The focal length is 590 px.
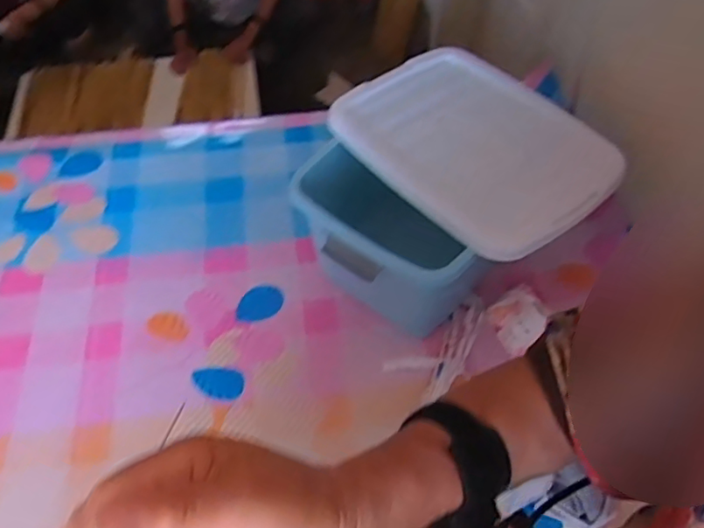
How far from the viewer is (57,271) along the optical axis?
3.442 feet

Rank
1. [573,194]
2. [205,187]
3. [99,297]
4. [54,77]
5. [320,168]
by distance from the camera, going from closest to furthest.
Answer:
[573,194] < [320,168] < [99,297] < [205,187] < [54,77]

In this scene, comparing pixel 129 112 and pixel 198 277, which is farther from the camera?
pixel 129 112

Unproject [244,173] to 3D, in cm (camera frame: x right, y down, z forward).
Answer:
(-20.9, -17.6, 114.1)

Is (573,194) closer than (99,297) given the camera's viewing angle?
Yes

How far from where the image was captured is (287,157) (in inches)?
45.93

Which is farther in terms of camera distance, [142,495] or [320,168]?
[320,168]

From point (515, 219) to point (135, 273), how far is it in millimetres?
665

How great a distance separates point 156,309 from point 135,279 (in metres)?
0.08

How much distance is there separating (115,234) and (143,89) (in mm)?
1220

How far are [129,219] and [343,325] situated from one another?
0.46 meters

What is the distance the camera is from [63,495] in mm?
832

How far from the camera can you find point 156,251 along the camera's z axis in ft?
3.52

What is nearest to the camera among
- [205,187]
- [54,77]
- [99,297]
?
[99,297]

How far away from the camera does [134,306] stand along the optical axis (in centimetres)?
101.2

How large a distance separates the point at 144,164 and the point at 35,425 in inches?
21.15

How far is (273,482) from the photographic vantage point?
240 millimetres

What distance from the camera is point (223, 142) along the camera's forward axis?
1190 mm

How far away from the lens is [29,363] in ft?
2.99

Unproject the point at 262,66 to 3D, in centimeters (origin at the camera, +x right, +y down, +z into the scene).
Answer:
(-32.4, -71.6, 213.2)

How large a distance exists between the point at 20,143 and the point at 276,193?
0.54m

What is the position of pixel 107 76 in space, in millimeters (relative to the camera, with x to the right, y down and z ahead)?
(-846, -648, 2034)

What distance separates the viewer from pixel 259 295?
101.1cm
